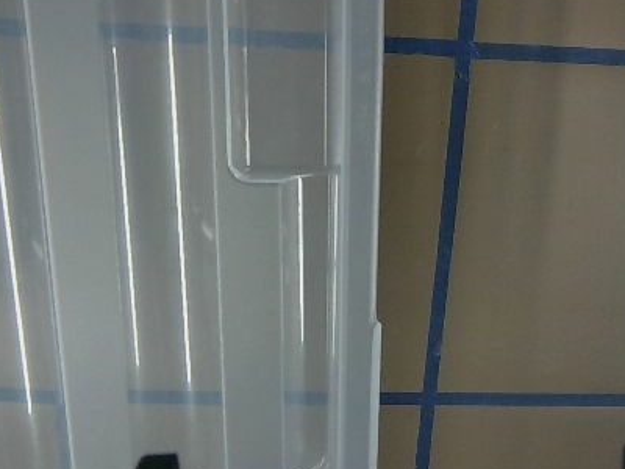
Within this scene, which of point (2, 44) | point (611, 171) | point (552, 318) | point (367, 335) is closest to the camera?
point (367, 335)

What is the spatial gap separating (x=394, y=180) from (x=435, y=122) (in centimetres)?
4.4

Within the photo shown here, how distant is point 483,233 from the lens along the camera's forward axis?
468 mm

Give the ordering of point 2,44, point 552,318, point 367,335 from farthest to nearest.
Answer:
1. point 552,318
2. point 2,44
3. point 367,335

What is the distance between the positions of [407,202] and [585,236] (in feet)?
0.399

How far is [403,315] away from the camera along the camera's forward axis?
48.5 centimetres

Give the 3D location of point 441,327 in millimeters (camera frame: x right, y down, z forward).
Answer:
(87, 62, 489)

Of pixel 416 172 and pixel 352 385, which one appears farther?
pixel 416 172

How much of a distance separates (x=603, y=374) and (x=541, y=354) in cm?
4.9

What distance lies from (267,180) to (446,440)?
22.7 cm

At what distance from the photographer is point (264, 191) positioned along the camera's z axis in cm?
44.5

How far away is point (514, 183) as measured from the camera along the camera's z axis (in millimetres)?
459

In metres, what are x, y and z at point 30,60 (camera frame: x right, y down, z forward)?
(-0.163, -0.101, 0.425)

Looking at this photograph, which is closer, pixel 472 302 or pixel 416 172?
pixel 416 172

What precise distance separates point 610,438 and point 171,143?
1.215 ft

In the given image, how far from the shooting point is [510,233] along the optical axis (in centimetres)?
46.9

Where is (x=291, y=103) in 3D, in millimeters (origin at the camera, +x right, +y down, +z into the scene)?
(-13, -78, 434)

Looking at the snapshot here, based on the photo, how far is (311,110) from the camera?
1.418 ft

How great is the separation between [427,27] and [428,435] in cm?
27.9

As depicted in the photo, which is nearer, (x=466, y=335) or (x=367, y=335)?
(x=367, y=335)

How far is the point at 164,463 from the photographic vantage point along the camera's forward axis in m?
0.144

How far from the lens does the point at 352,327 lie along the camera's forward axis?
302mm

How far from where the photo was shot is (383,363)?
1.627 ft
